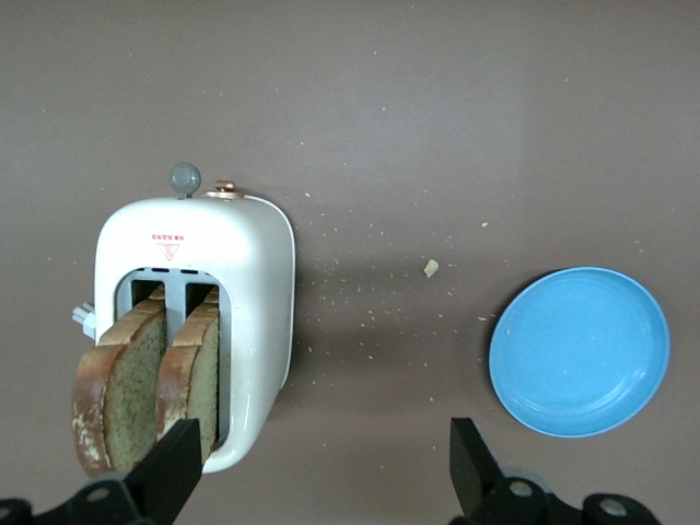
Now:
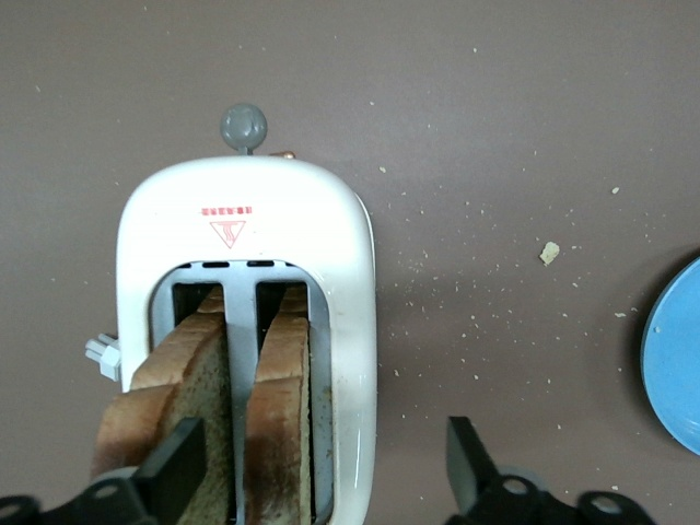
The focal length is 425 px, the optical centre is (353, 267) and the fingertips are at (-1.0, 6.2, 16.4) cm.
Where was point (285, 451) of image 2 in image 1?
[179, 385]
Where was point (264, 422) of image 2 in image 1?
[170, 368]
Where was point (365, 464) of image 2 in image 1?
[255, 406]
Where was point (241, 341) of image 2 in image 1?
[175, 320]
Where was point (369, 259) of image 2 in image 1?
[269, 271]
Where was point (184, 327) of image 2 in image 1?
[137, 309]
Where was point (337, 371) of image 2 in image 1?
[234, 344]
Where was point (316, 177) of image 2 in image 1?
[228, 219]
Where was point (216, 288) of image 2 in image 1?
[161, 284]
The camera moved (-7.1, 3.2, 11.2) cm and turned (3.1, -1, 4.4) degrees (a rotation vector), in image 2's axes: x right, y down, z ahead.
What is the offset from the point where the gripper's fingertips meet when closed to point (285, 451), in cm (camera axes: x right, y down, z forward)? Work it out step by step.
In image 1: (179, 385)
Lens distortion: small
Corrected for the turn = (179, 385) rotated by (-3.1, 1, -4.4) degrees = (195, 422)
Shift in x = 195 - 285 = -90 px
Pixels from centre = 195 - 353 = -158 px
Depth = (focal length * move right - pixels from centre * move ahead) / shift = (425 * (-7.1) - (-158) * 11.2) / (-90) = (-3017.5 - (-1769.6)) / (-90) = -1247.9 / (-90) = 13.9 cm
Right of the camera = (x - centre x) * depth / focal length = (285 - 353) * 13.9 / 425 = -2.2 cm
Down from the camera = (y - centre y) * depth / focal length = (451 - 267) * 13.9 / 425 = 6.0 cm
From the fingertips = (right, down, depth) - fingertips = (-2.2, 6.0, 13.9) - (-1.0, 6.2, 16.4) = (-1.2, -0.2, -2.5) cm
Between the fingers? maybe
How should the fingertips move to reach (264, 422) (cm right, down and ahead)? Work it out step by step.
In image 1: (170, 368)
Lens distortion: small
Corrected for the turn = (170, 368) rotated by (-3.1, 1, -4.4) degrees = (185, 405)
Shift in x = 185 - 264 = -79 px
Pixels from centre = 185 - 353 = -168 px
Depth = (focal length * move right - pixels from centre * move ahead) / shift = (425 * (-7.1) - (-168) * 11.2) / (-79) = (-3017.5 - (-1881.6)) / (-79) = -1135.9 / (-79) = 14.4 cm
Right of the camera = (x - centre x) * depth / focal length = (264 - 353) * 14.4 / 425 = -3.0 cm
Down from the camera = (y - centre y) * depth / focal length = (422 - 267) * 14.4 / 425 = 5.3 cm
From the fingertips = (right, down, depth) - fingertips = (-3.0, 5.3, 14.4) - (-1.0, 6.2, 16.4) = (-2.0, -0.9, -2.0) cm
Between the fingers? maybe
